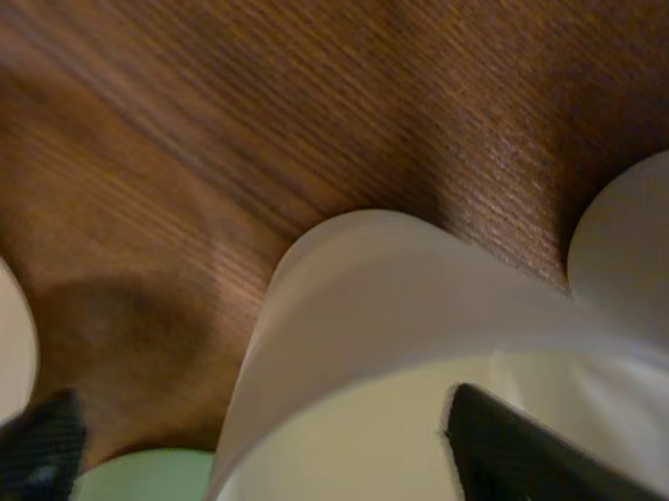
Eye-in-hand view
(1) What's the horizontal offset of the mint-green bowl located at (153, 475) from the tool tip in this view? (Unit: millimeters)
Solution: 36 left
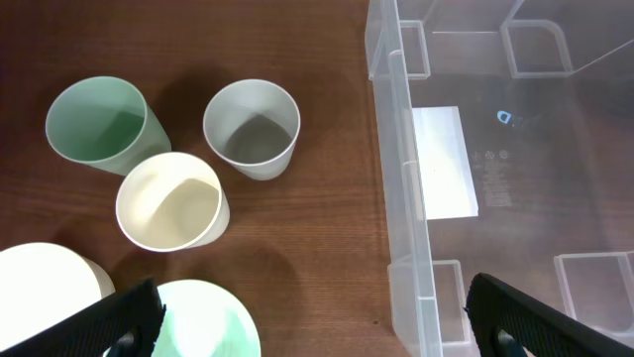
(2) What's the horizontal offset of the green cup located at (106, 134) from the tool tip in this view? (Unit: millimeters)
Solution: 205 left
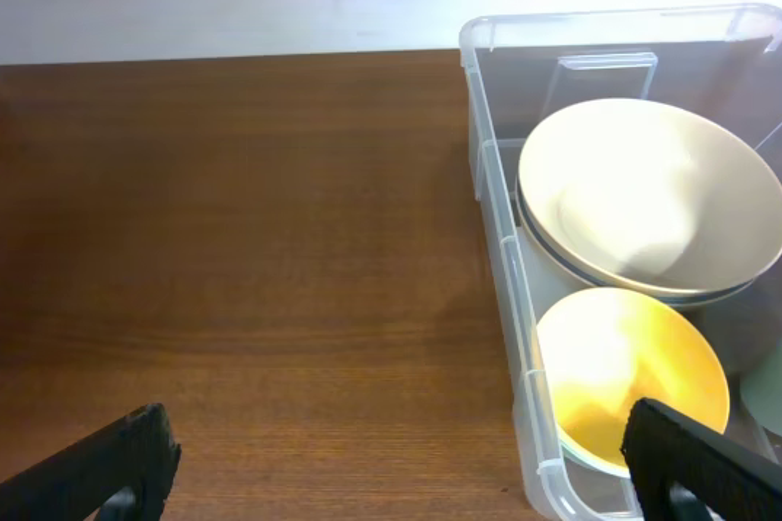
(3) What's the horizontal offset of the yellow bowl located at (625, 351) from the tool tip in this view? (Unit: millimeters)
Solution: 162 right
